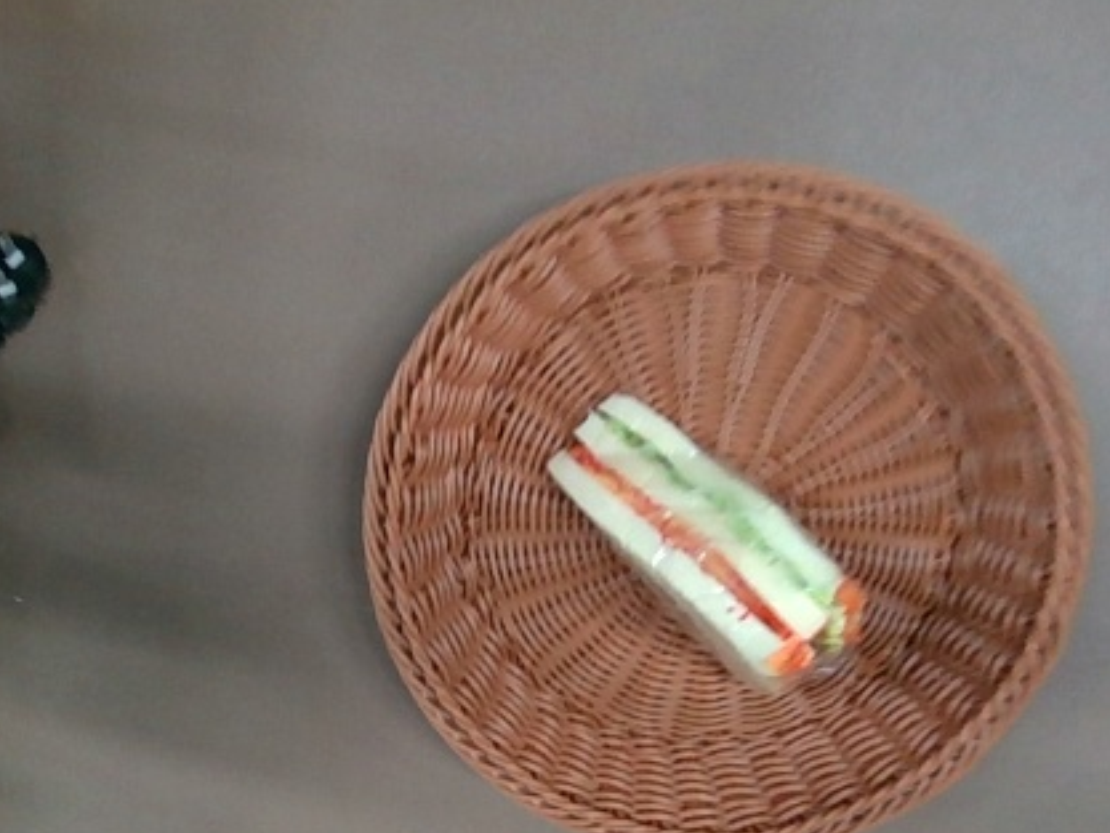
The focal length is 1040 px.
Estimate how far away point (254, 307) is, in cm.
48.1
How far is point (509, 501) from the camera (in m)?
0.474
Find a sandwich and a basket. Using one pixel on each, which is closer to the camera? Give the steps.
Sandwich: at (770, 602), depth ≈ 35.9 cm
Basket: at (789, 310), depth ≈ 43.7 cm
Compare the depths: 35.9 < 43.7
Answer: sandwich
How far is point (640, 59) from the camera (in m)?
0.430
